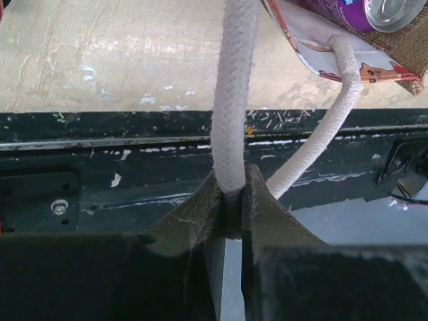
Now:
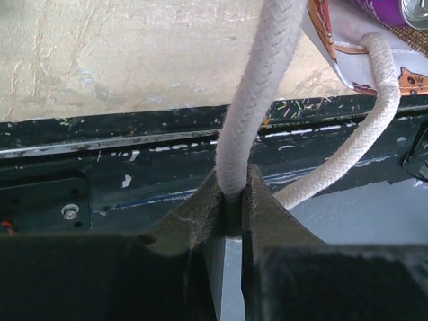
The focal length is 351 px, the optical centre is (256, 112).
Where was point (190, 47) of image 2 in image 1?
[183, 52]
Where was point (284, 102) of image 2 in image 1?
[267, 114]
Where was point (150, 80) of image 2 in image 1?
[146, 81]
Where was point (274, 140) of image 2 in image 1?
[257, 149]
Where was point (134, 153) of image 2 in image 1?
[125, 152]
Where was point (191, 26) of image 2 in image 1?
[186, 33]
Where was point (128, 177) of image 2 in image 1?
[117, 176]
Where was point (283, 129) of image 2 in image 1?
[266, 138]
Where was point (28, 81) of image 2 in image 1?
[34, 74]
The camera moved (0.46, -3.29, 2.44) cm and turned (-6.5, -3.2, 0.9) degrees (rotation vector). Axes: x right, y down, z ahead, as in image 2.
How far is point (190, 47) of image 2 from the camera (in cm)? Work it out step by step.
In image 1: (183, 52)
Lens distortion: small
Corrected for the turn = (183, 52) rotated by (6.5, 3.2, -0.9) degrees = (200, 12)
Shift in y = 12 - 47 = -35 px
Pixels from centre = 12 - 112 = -100 px
Depth = (focal length * move down - pixels from centre * move ahead) / shift = (351 * (-3.29) - (-100) * 2.44) / (-35) = (-1154.79 - (-244)) / (-35) = -910.79 / (-35) = 26.0 cm
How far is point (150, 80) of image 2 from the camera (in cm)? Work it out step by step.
In image 1: (146, 81)
Lens distortion: small
Corrected for the turn = (146, 81) rotated by (6.5, 3.2, -0.9) degrees = (165, 43)
Shift in y = 43 - 80 = -37 px
Pixels from centre = 43 - 112 = -69 px
Depth = (focal length * move down - pixels from centre * move ahead) / shift = (351 * (-3.29) - (-69) * 2.44) / (-37) = (-1154.79 - (-168.36)) / (-37) = -986.43 / (-37) = 26.7 cm
